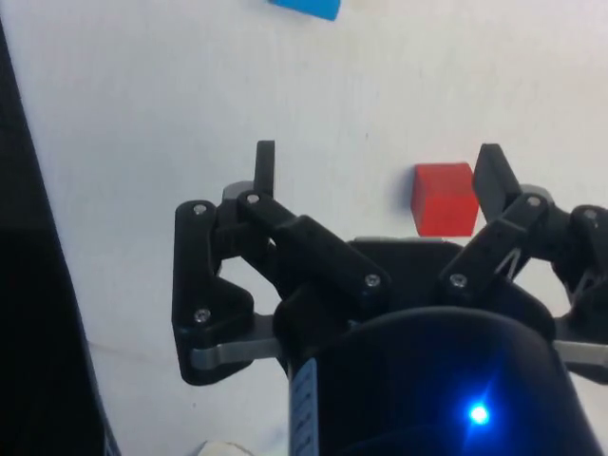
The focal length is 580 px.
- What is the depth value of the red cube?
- 19.5 inches.
